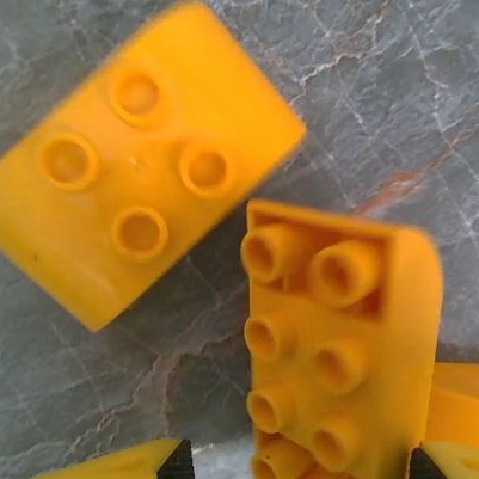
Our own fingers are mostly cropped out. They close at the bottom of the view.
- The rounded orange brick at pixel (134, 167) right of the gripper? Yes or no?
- no
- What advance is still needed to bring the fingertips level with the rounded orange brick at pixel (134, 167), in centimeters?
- approx. 0.9cm
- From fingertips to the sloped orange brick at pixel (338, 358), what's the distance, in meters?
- approx. 0.027m
